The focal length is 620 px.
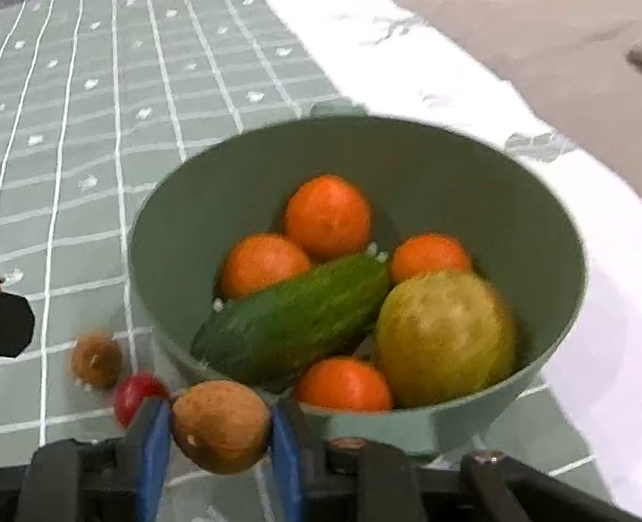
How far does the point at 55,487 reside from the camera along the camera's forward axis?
0.08m

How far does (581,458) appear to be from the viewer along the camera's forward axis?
0.26 meters

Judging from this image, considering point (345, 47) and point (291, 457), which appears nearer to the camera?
point (291, 457)

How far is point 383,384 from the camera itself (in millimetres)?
255

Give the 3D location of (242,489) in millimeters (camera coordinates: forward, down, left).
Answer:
(253, 97, 31)

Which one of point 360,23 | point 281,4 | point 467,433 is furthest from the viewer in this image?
point 281,4

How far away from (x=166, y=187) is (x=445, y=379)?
0.15 m

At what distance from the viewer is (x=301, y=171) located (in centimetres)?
34.2

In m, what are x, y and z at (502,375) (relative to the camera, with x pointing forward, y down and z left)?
(0.254, 0.047, -0.077)

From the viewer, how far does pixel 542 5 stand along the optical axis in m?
0.73

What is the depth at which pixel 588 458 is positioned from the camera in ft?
0.86

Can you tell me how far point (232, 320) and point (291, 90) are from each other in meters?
0.36

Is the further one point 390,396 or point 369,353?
point 369,353

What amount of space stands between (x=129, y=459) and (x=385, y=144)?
269 millimetres

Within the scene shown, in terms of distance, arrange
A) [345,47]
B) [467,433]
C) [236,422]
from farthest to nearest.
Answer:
[345,47] → [467,433] → [236,422]

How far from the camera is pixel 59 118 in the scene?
526 millimetres

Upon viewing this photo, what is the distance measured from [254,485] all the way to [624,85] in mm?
513

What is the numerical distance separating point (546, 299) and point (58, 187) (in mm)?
347

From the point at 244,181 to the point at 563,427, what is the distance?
0.20 meters

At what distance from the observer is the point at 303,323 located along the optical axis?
24.7 centimetres

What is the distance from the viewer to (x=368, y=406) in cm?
24.6

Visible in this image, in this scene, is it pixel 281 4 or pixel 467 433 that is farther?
pixel 281 4

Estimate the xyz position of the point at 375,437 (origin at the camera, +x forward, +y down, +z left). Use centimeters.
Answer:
(18.4, 5.3, -1.7)
